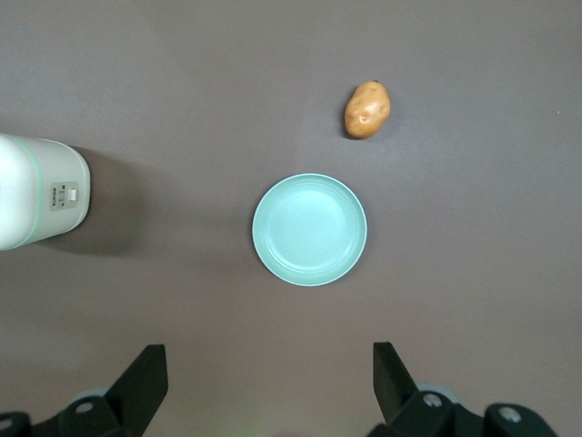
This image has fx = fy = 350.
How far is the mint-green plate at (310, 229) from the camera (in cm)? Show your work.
Actual span ≈ 19.8 cm
Edge pixels: (252, 229), (366, 229)
Span in the image = 366 - 252 = 114 px
Depth = focal length * actual span / span in the image = 350 * 19.8 / 114 = 60.8 cm
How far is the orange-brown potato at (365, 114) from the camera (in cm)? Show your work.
Actual span ≈ 8.9 cm
Edge pixels: (352, 136), (382, 86)
Span in the image = sqrt((382 - 352)^2 + (136 - 86)^2) = 58 px
Depth = focal length * actual span / span in the image = 350 * 8.9 / 58 = 53.7 cm
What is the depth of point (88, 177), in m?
0.60
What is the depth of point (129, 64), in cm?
59.7
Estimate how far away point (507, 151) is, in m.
0.61
